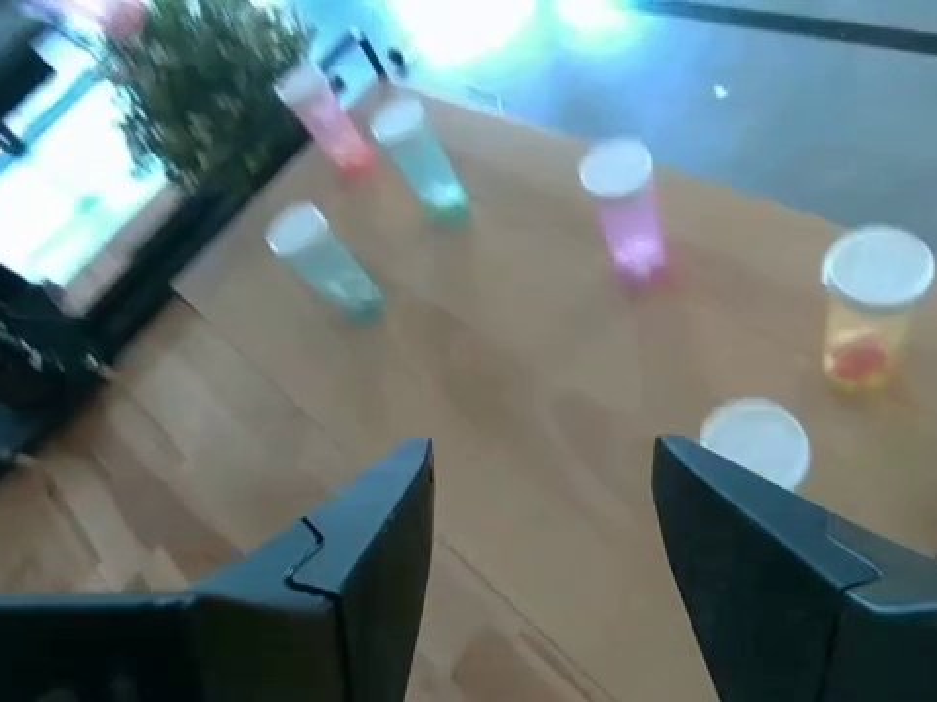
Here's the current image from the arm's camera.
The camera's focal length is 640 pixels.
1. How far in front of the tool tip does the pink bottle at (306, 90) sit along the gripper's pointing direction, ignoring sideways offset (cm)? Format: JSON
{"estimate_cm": 26.6}
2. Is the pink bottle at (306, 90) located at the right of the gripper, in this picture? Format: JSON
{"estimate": false}
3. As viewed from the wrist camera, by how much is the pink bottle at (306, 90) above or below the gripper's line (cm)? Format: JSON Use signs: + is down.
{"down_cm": -6.8}
